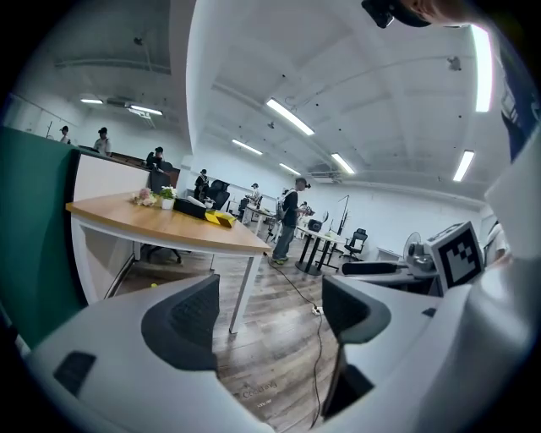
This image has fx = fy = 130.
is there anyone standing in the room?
Yes, several people.
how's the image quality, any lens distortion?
Strong fisheye distortion with dark corners, slightly soft.
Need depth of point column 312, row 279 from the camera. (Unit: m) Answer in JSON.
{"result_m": 1.95}
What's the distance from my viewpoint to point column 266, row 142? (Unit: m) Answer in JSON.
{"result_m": 4.71}
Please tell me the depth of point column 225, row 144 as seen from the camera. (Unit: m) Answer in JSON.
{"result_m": 4.74}
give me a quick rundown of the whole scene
Wide fisheye view of a bright, white-walled room with strip lights on the ceiling and a grey wood-look floor. A wood-topped table with flowers and a black and yellow item is on the left, with several people, desks and office chairs further back. The gripper's dark-padded jaws are in the foreground, and a black-and-white square marker is on the right.
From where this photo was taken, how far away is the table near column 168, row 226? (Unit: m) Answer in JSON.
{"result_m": 0.47}
